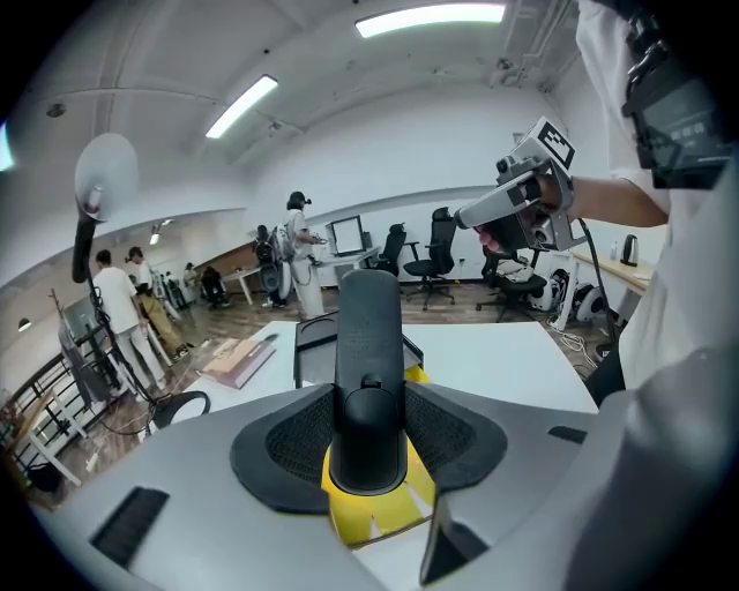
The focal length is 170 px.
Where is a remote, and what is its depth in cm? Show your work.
Position in the image: (370, 346)
Opposite edges: (333, 383), (404, 381)
Span in pixels = sqrt((404 - 333)**2 + (383 - 381)**2) = 71 px
Real span ~ 4.1 cm
Distance = focal length * real span / span in pixels = 170 * 4.1 / 71 = 9.8 cm
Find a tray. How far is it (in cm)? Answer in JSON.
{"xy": [312, 337], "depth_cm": 35.9}
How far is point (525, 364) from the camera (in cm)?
25.8
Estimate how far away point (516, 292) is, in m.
1.286
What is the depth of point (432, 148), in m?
1.889
